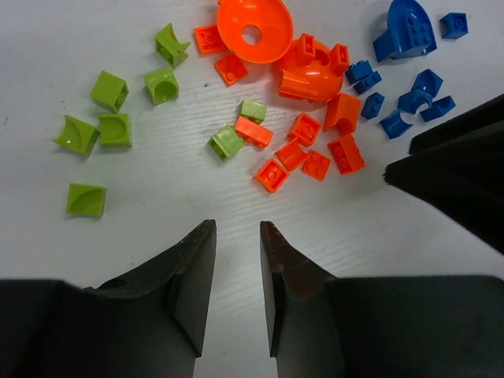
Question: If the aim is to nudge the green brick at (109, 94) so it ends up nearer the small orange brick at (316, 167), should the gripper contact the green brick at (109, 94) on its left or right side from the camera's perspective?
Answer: left

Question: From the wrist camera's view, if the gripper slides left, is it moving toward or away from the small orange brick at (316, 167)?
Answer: away from

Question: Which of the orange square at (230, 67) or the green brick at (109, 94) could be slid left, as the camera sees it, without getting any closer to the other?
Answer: the green brick

